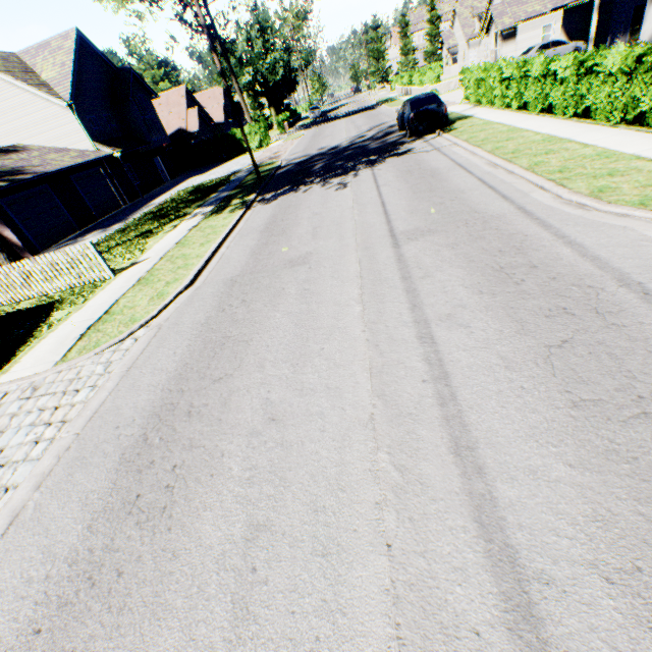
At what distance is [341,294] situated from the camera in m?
6.04

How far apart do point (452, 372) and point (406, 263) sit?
9.92ft

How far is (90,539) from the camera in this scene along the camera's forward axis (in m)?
3.40

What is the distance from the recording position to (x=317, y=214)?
1049 centimetres

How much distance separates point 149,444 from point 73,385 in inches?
112

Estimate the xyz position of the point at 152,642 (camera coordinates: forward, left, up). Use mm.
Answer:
(2561, 1364, -2485)

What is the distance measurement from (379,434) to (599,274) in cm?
395

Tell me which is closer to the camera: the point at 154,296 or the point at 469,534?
the point at 469,534

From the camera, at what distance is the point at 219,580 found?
9.14 ft

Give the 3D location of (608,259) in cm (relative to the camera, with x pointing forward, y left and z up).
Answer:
(482, -418, 99)

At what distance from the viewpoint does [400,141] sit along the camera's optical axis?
16.9 meters

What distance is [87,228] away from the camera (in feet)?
70.2

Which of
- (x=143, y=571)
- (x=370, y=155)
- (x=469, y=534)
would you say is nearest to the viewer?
(x=469, y=534)

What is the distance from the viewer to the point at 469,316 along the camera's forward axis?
462 centimetres

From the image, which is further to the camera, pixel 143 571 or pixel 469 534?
pixel 143 571

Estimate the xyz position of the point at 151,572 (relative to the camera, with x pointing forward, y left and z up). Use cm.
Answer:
(298, 160, -225)

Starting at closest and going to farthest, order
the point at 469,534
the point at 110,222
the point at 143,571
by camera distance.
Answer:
the point at 469,534
the point at 143,571
the point at 110,222

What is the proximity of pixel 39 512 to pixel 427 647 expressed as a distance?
439 cm

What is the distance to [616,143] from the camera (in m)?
8.29

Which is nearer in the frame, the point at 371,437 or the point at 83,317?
the point at 371,437

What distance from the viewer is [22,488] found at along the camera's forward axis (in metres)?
4.22

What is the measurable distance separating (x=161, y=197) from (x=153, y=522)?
85.7ft

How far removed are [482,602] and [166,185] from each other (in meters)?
34.9
